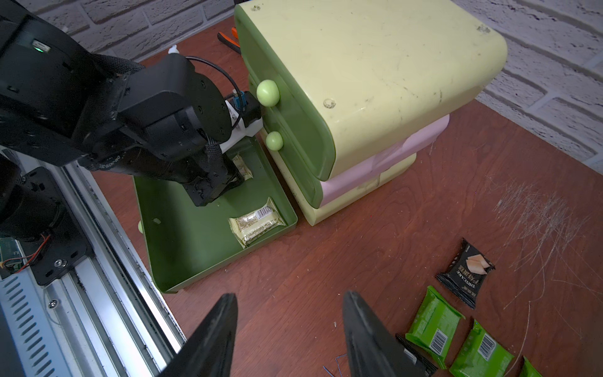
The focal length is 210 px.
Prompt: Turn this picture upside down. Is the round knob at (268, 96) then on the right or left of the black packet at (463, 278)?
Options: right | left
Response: right

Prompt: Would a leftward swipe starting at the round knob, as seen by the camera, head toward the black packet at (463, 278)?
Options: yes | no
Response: no

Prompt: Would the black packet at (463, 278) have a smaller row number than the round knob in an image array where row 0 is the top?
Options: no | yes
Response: no

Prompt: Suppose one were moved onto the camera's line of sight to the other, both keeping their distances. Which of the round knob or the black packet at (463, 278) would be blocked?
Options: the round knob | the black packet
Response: the black packet

